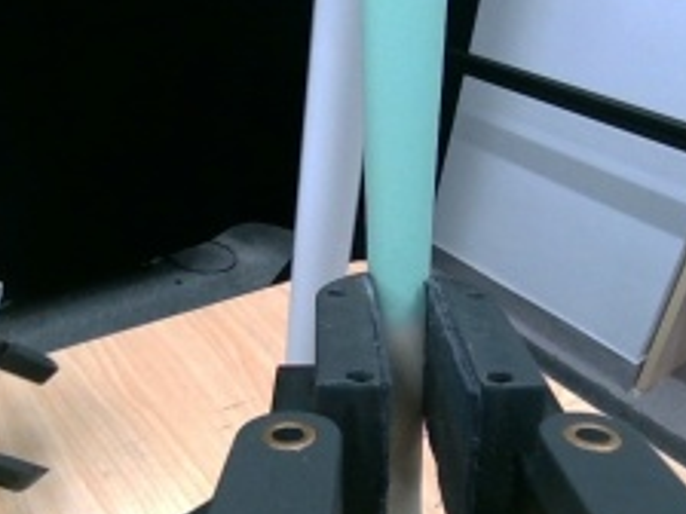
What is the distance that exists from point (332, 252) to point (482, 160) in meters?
1.706

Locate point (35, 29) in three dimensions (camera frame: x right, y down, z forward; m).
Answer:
(-0.628, -0.465, 1.374)

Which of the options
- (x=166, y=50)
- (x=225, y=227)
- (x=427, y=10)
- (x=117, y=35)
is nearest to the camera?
(x=427, y=10)

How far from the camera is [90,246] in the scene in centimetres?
170.5

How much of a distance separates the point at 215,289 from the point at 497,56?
98.2 centimetres

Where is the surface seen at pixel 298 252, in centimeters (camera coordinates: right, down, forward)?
(-1.5, -0.1, 22.4)

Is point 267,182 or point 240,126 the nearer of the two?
point 240,126

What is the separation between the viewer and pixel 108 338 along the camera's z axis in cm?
63.7

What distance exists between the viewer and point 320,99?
0.639 ft

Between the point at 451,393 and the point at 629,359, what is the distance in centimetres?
170.0

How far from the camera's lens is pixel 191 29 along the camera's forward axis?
5.284ft

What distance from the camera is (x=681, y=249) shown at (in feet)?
4.803

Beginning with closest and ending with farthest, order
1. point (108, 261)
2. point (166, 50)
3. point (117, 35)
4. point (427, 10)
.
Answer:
point (427, 10)
point (117, 35)
point (166, 50)
point (108, 261)

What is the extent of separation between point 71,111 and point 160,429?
1174 mm

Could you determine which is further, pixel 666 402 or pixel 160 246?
pixel 160 246

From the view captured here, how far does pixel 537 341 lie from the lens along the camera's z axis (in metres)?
1.774

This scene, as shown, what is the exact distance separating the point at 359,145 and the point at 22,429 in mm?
449

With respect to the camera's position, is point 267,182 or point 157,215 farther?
point 267,182

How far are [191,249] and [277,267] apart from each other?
0.919ft

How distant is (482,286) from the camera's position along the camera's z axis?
1.944 m

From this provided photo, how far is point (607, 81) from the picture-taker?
59.16 inches

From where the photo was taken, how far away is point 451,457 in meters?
0.084

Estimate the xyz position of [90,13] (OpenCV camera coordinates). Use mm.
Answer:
(-538, -518, 1436)
